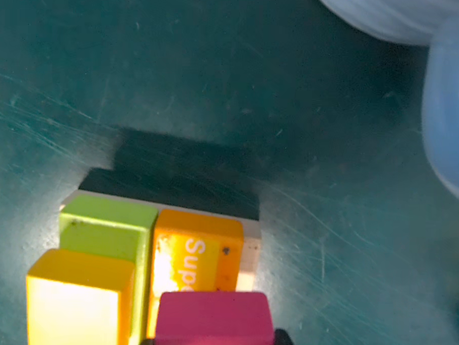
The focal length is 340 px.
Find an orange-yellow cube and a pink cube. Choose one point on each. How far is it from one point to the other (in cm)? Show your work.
Orange-yellow cube: at (78, 286), depth: about 9.9 cm
Pink cube: at (213, 333), depth: about 8.6 cm
Difference in the image plane: about 3.9 cm
Depth difference = 9.9 - 8.6 = 1.3 cm
Straight-line distance = sqrt(difference in the image plane^2 + depth difference^2) = sqrt(3.9^2 + 1.3^2) = 4.1 cm
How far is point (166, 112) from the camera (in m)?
0.126
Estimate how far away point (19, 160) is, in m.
0.137
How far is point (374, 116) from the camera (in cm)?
12.0
